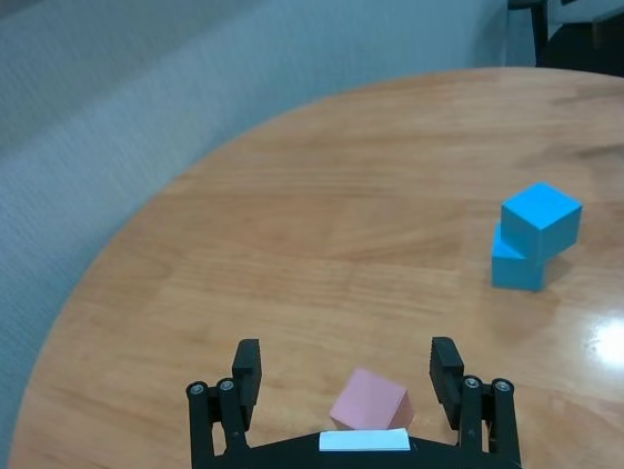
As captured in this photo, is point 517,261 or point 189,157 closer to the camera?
point 517,261

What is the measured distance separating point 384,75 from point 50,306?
67.0 centimetres

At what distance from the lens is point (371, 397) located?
221 mm

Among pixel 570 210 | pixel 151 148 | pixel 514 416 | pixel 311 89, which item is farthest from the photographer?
pixel 311 89

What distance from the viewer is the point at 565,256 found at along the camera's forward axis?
283 mm

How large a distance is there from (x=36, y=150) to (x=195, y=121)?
0.591 feet

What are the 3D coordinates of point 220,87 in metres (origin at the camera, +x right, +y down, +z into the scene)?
(-0.114, -0.184, 0.544)

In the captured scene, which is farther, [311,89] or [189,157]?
[311,89]

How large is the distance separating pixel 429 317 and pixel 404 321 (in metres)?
0.016

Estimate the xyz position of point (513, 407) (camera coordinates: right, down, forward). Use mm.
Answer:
(61, 53, 131)

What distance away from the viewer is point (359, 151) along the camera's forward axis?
446 mm

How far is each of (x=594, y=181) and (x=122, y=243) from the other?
1.418 ft

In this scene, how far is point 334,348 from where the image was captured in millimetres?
285

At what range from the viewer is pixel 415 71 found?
35.86 inches

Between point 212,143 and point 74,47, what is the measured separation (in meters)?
0.186

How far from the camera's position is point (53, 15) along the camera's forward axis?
1.274 feet

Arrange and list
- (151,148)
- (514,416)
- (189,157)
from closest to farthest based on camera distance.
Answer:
(514,416) → (151,148) → (189,157)

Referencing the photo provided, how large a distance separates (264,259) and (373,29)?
1.867 ft

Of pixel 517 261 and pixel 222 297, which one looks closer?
pixel 517 261

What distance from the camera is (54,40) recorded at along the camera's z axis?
0.394m

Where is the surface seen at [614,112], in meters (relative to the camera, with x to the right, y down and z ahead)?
(0.265, -0.106, 0.373)

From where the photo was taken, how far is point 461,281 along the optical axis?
0.293 metres

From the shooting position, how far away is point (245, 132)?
553 millimetres
